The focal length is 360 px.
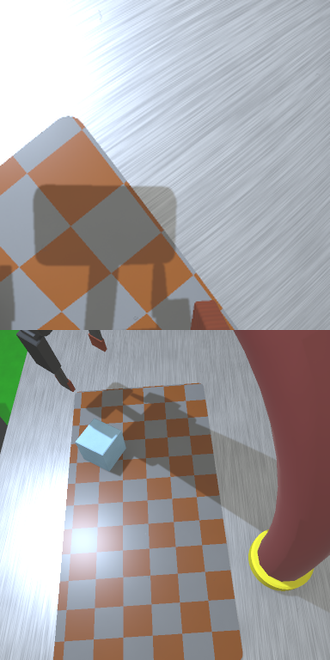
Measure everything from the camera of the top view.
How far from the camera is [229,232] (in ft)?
0.813

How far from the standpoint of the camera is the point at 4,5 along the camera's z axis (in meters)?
0.183

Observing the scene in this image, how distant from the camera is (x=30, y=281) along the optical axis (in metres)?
0.201

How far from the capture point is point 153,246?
227mm

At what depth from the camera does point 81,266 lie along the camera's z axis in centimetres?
21.1

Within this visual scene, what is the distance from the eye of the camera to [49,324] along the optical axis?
0.207 meters
